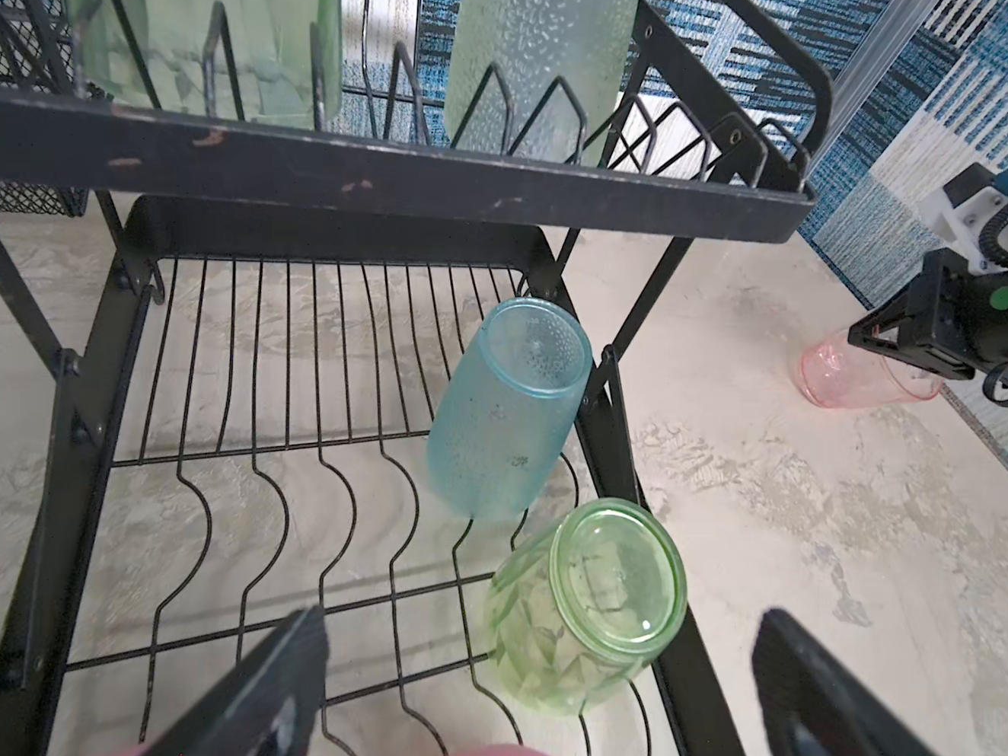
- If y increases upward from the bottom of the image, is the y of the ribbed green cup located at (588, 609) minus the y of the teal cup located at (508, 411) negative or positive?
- negative
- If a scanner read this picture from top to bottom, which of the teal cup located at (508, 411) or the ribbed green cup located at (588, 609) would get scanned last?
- the ribbed green cup
